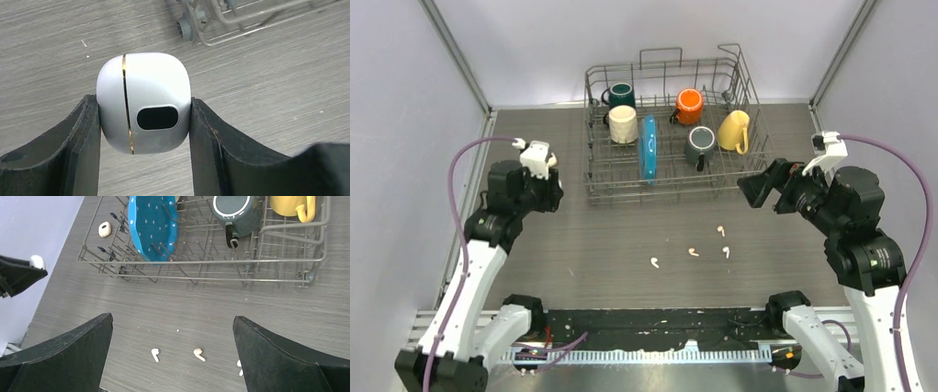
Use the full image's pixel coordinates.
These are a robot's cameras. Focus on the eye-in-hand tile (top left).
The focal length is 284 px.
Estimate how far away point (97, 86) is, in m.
0.13
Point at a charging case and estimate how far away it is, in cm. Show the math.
Position in the image: (145, 91)
Endpoints: (143, 52), (143, 153)
Apparent span = 153 - 52 = 101 px
Real span: about 4.8 cm
Distance = focal length * real span / apparent span = 284 * 4.8 / 101 = 13.5 cm
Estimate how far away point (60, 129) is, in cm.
9.7
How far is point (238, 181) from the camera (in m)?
0.06
